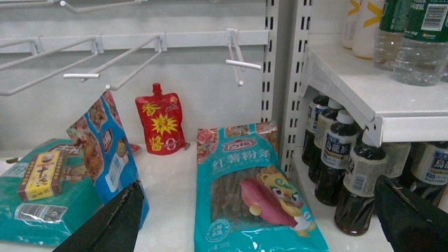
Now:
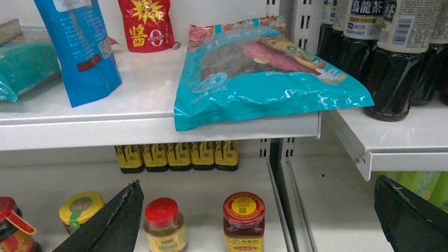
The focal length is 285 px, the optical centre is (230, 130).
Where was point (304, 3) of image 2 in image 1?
[293, 110]
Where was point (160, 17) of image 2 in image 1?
[174, 129]
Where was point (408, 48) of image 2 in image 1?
[363, 194]
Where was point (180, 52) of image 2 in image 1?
[190, 155]
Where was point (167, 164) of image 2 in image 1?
hidden
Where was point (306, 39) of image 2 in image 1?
[294, 135]
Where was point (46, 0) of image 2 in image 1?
[105, 189]
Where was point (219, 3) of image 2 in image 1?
[222, 111]
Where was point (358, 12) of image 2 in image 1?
[330, 150]
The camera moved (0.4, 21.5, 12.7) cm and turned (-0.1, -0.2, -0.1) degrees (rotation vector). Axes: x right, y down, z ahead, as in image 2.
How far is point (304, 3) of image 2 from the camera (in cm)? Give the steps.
In image 1: (293, 110)
Lens distortion: small
With the camera's turn undone = (293, 110) rotated by (0.1, 0.2, 0.1) degrees = (294, 110)
Parallax in y = 110 - 3 = 107 px
Pixels from centre = 110 - 130 = -20 px
Depth = (focal length × move down - pixels from centre × move ahead) / parallax = (285 × 21.5 - (-20) × 12.7) / 107 = (6127.5 - (-254)) / 107 = 6381.5 / 107 = 59.6 cm
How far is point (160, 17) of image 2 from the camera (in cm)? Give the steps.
In image 1: (174, 129)
Lens distortion: small
With the camera's turn undone = (174, 129) rotated by (0.1, 0.2, 0.1) degrees = (175, 128)
Parallax in y = 128 - 17 = 111 px
Pixels from centre = 128 - 130 = -2 px
Depth = (focal length × move down - pixels from centre × move ahead) / parallax = (285 × 21.5 - (-2) × 12.7) / 111 = (6127.5 - (-25.4)) / 111 = 6152.9 / 111 = 55.4 cm
